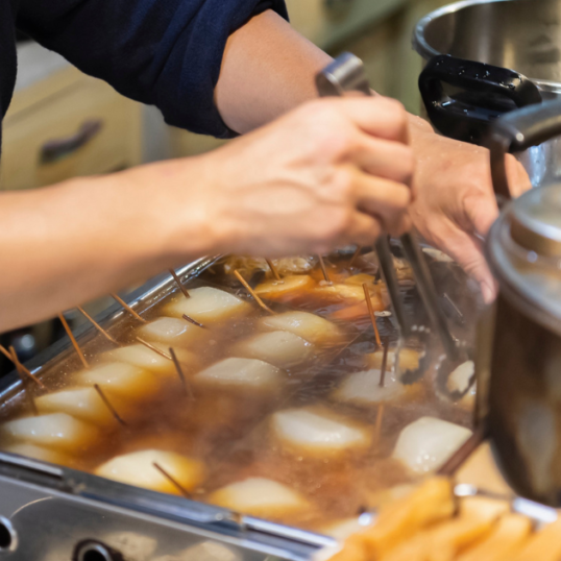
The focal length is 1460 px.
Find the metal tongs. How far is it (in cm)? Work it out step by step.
Pixel: (414, 254)
Opposite edges: (337, 58), (456, 398)
Span in pixels = sqrt((456 - 337)^2 + (398 - 58)^2) = 360 px
True span ≈ 23.2 cm
Depth = focal length * true span / span in pixels = 1460 * 23.2 / 360 = 94.1 cm
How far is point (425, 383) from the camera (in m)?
1.021
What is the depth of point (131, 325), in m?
1.134
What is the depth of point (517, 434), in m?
0.825
